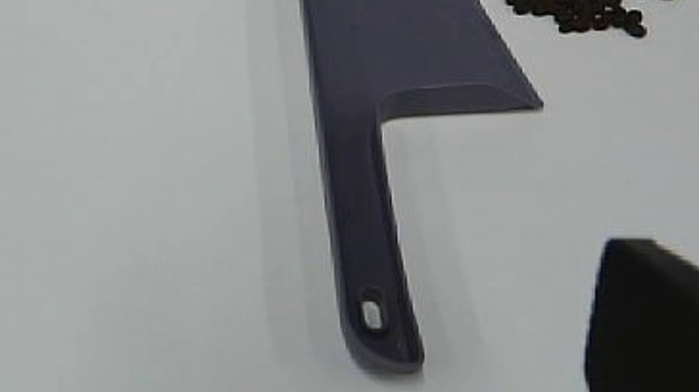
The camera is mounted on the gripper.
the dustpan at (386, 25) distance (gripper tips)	16.3 in
